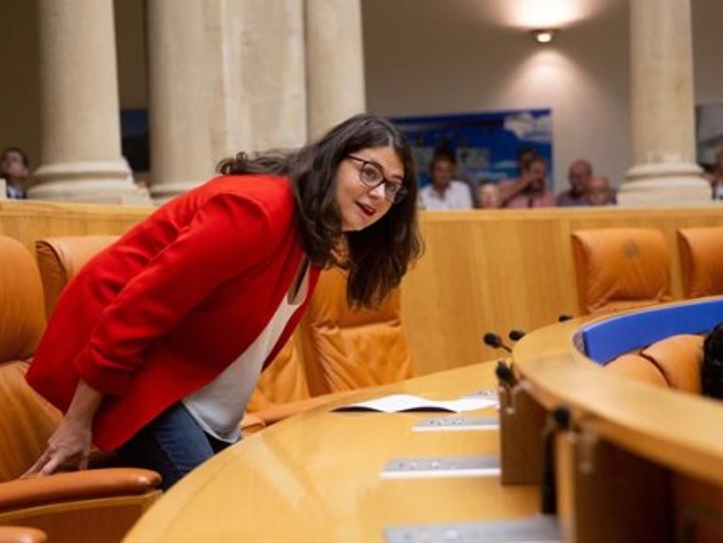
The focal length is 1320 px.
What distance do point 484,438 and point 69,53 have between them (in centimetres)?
375

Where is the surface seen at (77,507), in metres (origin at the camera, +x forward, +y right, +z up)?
(2.49, -0.54, -0.45)

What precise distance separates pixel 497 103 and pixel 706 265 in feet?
18.9

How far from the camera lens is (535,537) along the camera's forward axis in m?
1.63

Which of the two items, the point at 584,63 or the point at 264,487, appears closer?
the point at 264,487

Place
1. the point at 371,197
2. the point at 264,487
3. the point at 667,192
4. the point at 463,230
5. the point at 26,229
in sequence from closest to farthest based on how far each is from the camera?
1. the point at 264,487
2. the point at 371,197
3. the point at 26,229
4. the point at 463,230
5. the point at 667,192

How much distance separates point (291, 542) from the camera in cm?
166

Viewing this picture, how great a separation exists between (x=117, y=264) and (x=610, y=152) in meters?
9.59

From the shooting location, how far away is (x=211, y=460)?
7.42 ft

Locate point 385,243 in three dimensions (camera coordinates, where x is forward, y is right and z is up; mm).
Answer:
(3096, 56, 66)

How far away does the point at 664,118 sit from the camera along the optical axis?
8346 millimetres

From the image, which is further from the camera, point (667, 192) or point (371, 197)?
point (667, 192)

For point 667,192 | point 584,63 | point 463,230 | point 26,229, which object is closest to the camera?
point 26,229

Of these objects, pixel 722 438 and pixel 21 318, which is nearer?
pixel 722 438

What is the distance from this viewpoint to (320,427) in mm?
2676

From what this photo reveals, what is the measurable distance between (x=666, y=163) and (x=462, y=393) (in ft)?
18.0

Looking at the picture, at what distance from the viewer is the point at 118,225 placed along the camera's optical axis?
14.9 feet

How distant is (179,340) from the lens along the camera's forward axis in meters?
2.76

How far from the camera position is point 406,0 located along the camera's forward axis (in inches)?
478

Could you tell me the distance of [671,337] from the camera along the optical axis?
12.1 ft

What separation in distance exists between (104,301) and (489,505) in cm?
118

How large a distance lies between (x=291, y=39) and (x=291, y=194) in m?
5.12

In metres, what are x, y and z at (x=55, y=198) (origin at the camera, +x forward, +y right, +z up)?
(5.64, -1.31, 0.31)
